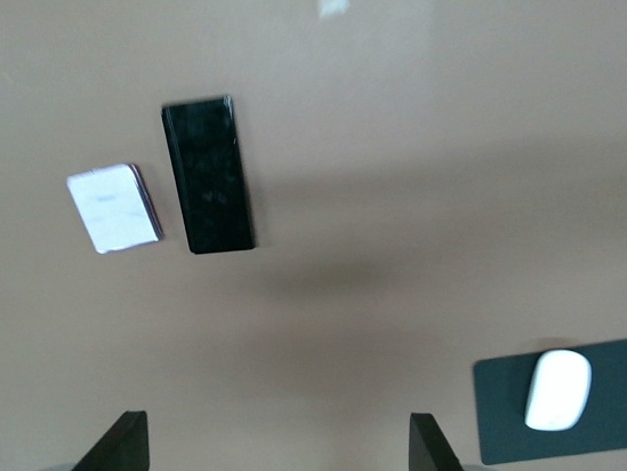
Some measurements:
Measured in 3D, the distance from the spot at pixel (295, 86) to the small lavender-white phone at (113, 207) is 22.5 cm.
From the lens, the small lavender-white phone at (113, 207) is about 46.1 cm away.
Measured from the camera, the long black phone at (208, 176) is 45.7 cm away.
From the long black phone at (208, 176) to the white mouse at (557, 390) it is 45.9 cm.
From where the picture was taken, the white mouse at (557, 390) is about 50.3 cm away.
